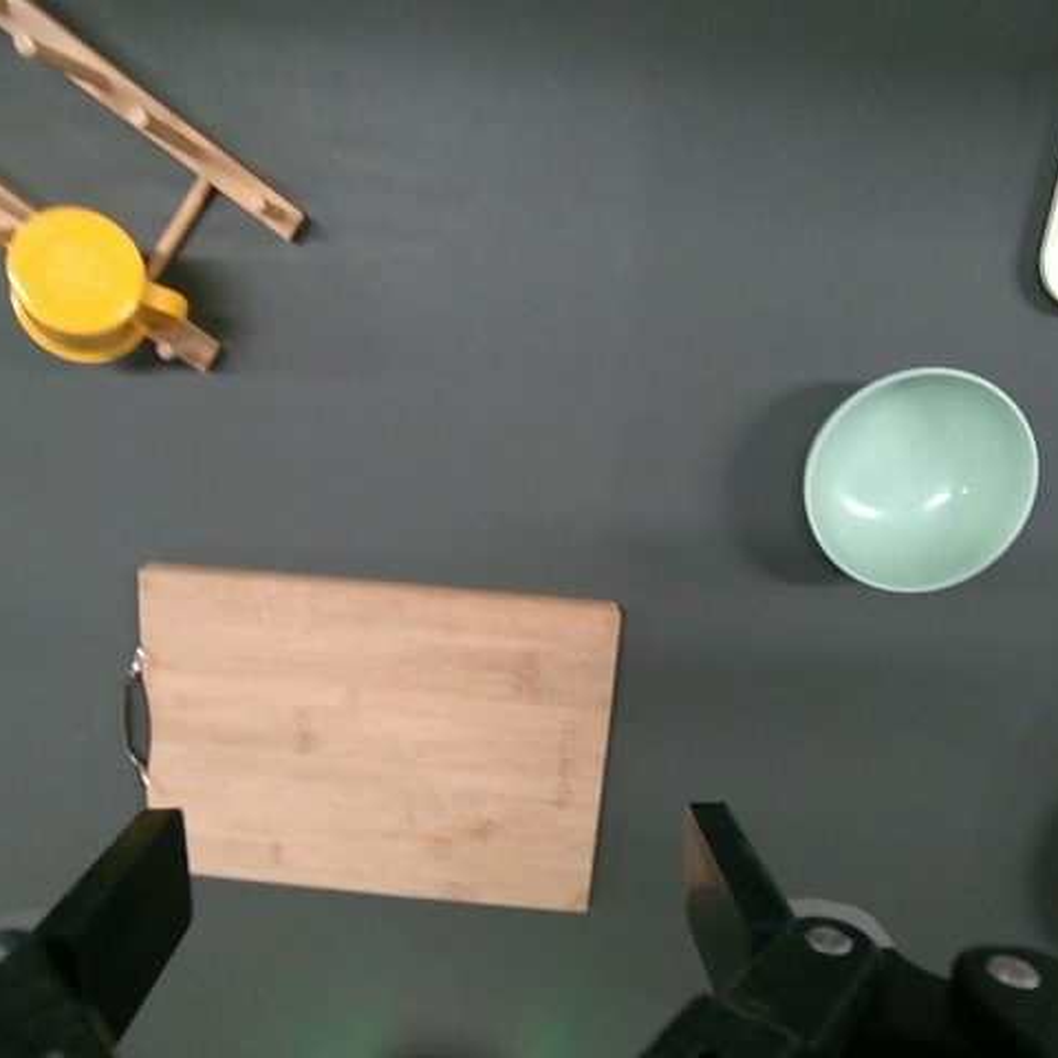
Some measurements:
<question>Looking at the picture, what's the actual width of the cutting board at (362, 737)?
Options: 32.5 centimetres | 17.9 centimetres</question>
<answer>32.5 centimetres</answer>
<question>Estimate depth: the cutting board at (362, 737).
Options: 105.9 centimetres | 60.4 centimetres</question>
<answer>60.4 centimetres</answer>
